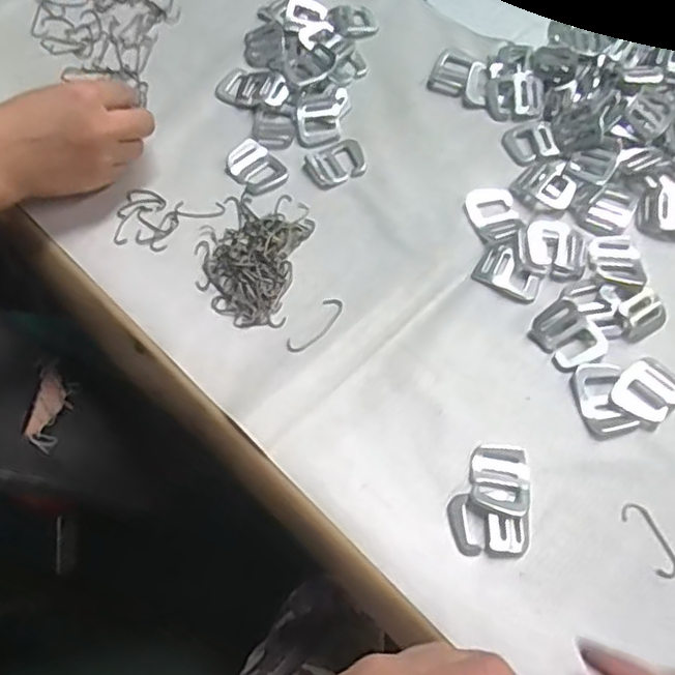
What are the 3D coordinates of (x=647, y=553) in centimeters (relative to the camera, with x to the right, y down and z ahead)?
(17.5, 12.2, 37.8)

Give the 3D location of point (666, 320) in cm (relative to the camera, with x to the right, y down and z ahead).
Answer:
(21.7, -1.1, 44.2)

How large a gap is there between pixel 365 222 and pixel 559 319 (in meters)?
0.152

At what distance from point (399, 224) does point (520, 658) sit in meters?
0.288

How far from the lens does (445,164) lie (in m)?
0.505

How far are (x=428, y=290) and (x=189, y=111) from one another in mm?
247

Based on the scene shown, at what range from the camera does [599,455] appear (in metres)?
0.404

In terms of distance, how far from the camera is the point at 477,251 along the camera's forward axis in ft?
1.534

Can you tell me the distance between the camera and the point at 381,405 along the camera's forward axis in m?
0.423

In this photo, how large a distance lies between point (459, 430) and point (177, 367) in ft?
0.606

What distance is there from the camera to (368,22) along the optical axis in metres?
0.577

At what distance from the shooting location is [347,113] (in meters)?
0.529

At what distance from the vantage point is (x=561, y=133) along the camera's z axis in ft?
1.658

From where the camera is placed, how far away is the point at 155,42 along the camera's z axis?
575 mm

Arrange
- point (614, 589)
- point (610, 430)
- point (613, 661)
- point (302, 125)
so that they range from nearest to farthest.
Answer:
point (613, 661) → point (614, 589) → point (610, 430) → point (302, 125)

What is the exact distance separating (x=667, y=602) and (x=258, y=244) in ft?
1.090

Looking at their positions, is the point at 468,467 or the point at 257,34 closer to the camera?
the point at 468,467

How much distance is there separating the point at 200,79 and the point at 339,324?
257 millimetres

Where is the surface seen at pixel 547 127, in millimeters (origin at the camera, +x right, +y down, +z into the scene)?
(160, -160, 511)

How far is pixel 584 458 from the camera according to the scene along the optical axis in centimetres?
40.4

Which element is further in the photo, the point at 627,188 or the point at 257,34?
the point at 257,34

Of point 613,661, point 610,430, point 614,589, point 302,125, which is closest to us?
point 613,661

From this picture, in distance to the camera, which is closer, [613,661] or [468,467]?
[613,661]
